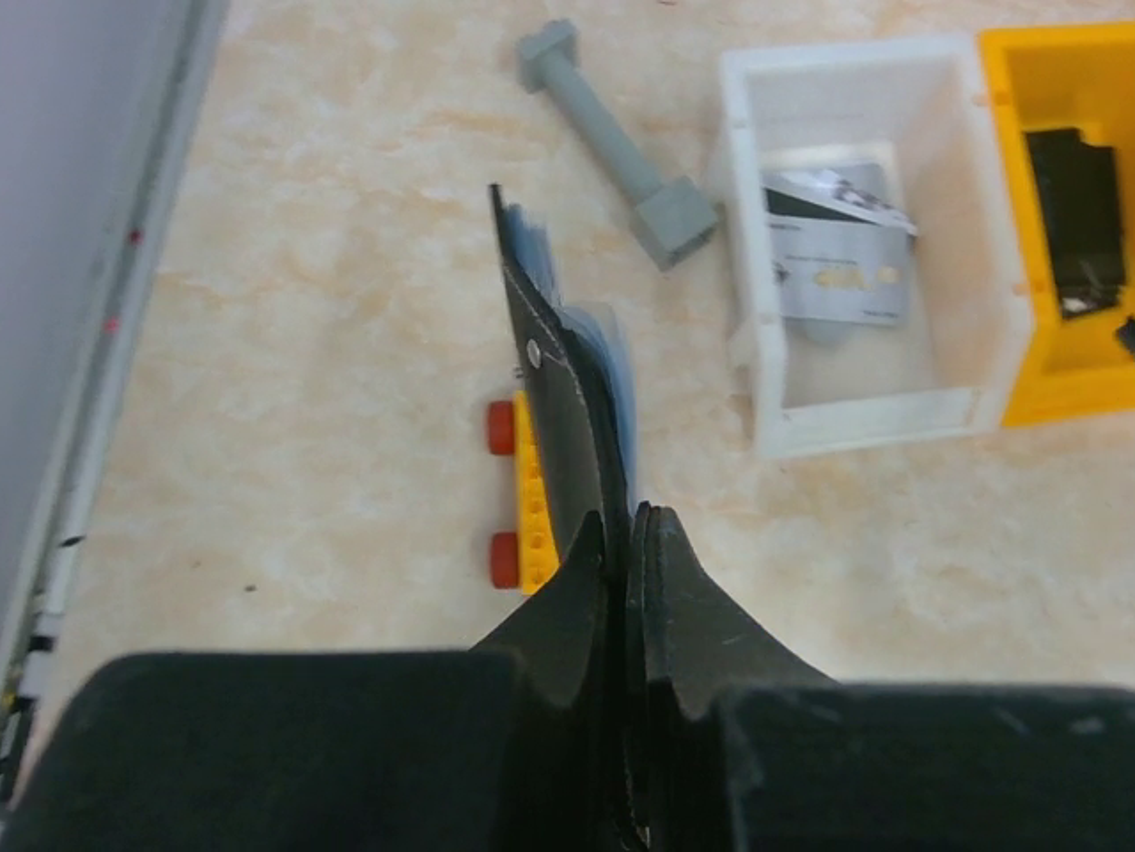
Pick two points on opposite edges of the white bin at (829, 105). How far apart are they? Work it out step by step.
True span: about 12.3 cm
Edges: (734, 258), (1011, 222)
Apparent span = sqrt((1011 - 734)^2 + (258 - 222)^2) = 279 px
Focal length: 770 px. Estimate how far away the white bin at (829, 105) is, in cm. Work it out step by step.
Distance = focal length * true span / apparent span = 770 * 12.3 / 279 = 33.9 cm
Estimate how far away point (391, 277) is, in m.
0.398
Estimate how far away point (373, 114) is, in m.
0.411
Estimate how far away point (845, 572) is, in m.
0.387
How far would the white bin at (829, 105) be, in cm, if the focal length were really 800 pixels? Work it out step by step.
Distance = focal length * true span / apparent span = 800 * 12.3 / 279 = 35.3 cm
